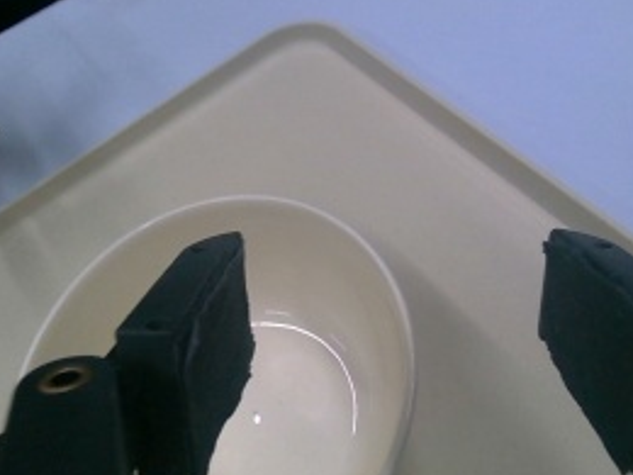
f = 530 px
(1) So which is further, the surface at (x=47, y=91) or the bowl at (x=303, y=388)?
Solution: the surface at (x=47, y=91)
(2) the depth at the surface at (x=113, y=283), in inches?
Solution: about 7 inches
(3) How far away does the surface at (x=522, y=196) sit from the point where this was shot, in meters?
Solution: about 0.23 meters
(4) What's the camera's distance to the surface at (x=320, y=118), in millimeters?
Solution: about 284 millimeters
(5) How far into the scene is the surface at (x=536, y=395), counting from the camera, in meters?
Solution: about 0.19 meters
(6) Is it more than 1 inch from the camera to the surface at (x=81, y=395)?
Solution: yes
